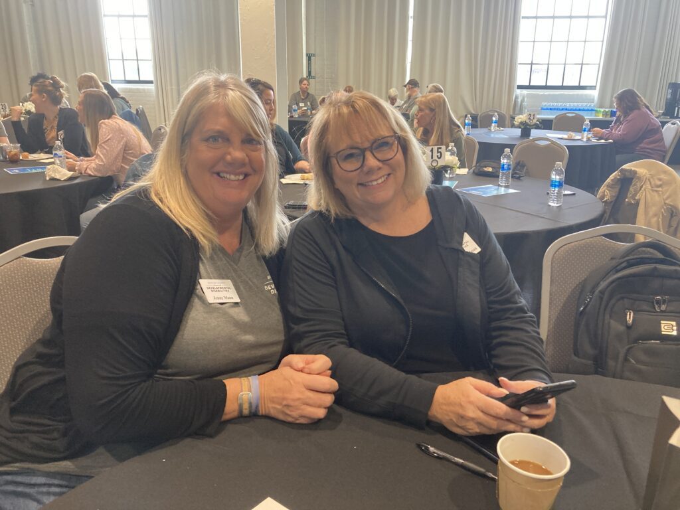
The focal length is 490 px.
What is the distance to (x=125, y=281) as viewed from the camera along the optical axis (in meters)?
0.98

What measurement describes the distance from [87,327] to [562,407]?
3.12 feet

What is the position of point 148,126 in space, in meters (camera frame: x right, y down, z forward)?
(-3.38, -2.27, 8.66)

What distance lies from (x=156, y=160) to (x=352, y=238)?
544 mm

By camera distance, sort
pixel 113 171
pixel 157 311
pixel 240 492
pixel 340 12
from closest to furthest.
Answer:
pixel 240 492 < pixel 157 311 < pixel 113 171 < pixel 340 12

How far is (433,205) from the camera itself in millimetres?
1396

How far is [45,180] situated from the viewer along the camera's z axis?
3.38 meters

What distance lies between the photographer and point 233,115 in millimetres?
1193

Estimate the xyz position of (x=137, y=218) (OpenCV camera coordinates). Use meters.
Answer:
(-0.43, -0.08, 1.05)

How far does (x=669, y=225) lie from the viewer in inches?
103

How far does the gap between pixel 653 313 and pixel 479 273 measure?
465 millimetres

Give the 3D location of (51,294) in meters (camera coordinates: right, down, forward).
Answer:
(-0.63, 0.09, 1.08)

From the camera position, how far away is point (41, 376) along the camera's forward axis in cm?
108

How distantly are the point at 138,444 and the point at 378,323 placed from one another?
603 millimetres

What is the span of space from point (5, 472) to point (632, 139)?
252 inches

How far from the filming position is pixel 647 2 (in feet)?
27.9

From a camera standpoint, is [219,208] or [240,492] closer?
[240,492]

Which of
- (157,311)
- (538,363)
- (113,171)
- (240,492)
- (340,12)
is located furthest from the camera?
(340,12)

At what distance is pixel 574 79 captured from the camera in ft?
31.0

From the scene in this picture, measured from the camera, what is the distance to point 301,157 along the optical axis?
4.15 m

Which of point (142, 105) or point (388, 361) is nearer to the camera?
point (388, 361)

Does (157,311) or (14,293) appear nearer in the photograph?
(157,311)

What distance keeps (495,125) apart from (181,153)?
249 inches
